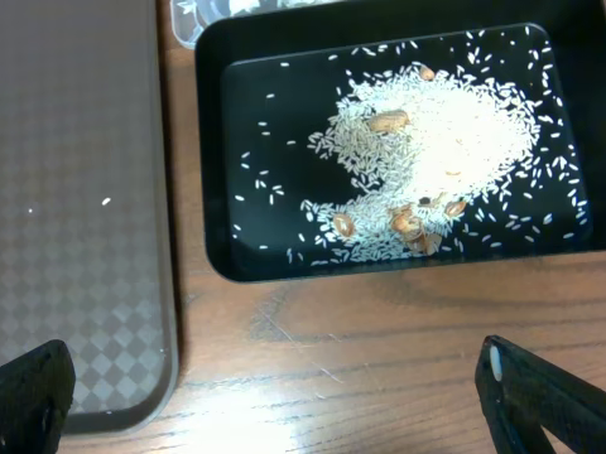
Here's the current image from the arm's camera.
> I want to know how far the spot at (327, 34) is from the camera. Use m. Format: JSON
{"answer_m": 0.304}
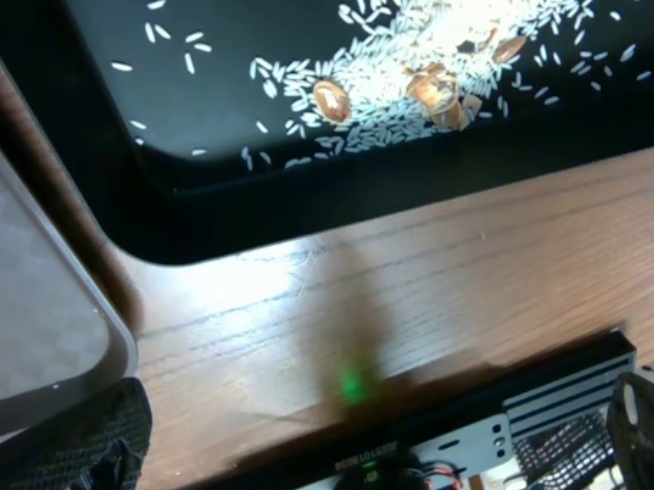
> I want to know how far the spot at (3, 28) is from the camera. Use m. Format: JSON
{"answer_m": 0.137}
